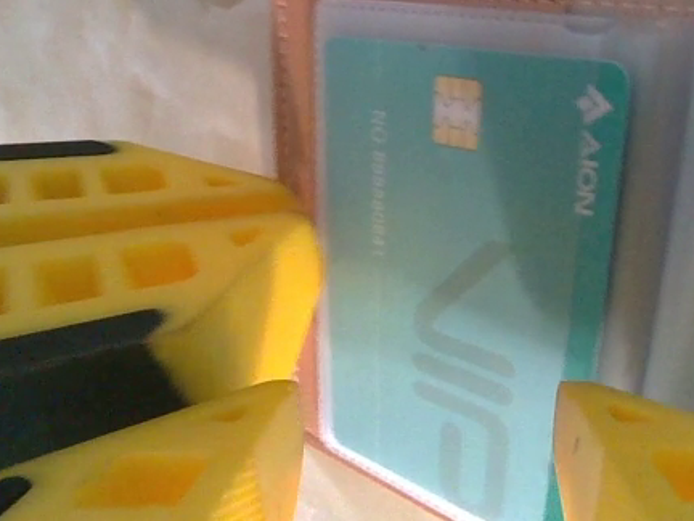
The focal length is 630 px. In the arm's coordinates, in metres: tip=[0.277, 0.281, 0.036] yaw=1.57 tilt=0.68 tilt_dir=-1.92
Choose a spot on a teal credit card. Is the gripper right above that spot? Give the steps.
Teal credit card: pixel (458, 296)
Spot straight below the gripper: (492, 363)
Error right in the picture ≈ -0.007 m
Error up in the picture ≈ 0.011 m
Picture right, in the arm's axes = (cos(yaw), sin(yaw)) = (cos(1.57), sin(1.57)) = (0.001, 1.000)
Picture up, in the arm's axes = (-sin(yaw), cos(yaw)) = (-1.000, 0.001)
Move = error right * picture right + error up * picture up = -0.007 * (0.001, 1.000) + 0.011 * (-1.000, 0.001) = (-0.011, -0.007) m
Goal = tip + move = (0.277, 0.281) + (-0.011, -0.007) = (0.266, 0.274) m
Length of the move = sqrt((-0.011)^2 + (-0.007)^2) = 0.013 m
Lined up (within 0.02 m)? 0.013 < 0.02, so yes
